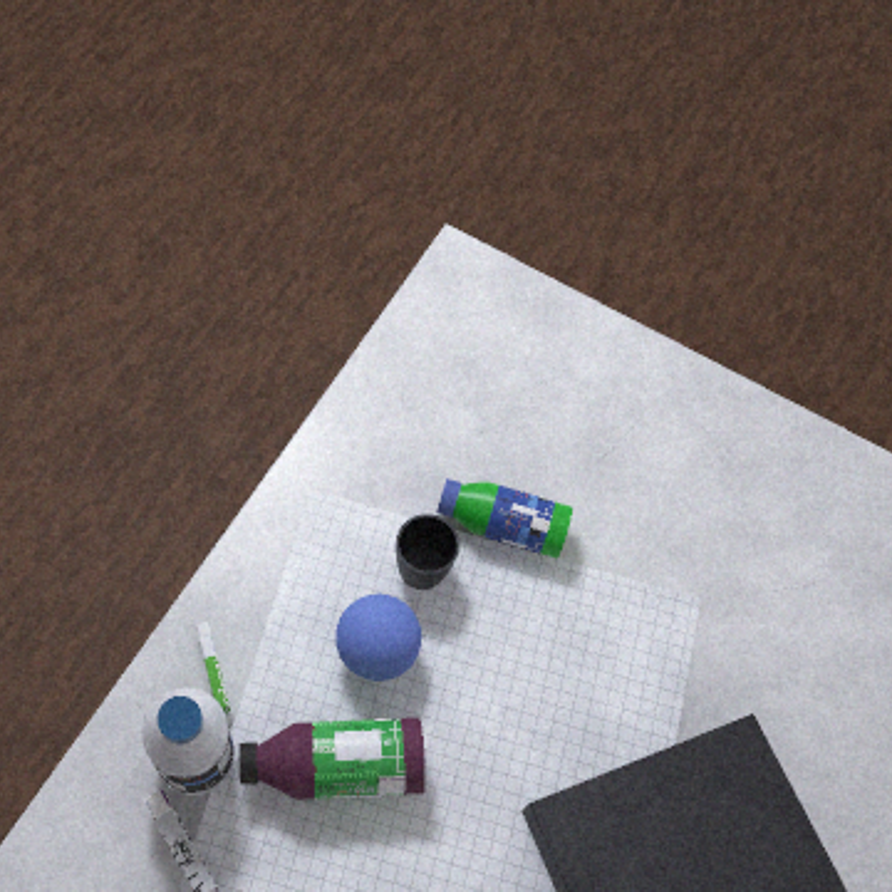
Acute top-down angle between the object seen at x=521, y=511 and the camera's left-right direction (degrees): 16 deg
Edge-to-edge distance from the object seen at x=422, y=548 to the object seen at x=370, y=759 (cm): 10.7 centimetres
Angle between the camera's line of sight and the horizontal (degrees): 64 deg
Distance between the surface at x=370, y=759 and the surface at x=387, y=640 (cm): 8.7 centimetres
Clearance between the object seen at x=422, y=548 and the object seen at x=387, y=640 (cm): 2.2 centimetres
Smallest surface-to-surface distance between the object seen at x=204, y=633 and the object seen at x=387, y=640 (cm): 9.1 centimetres
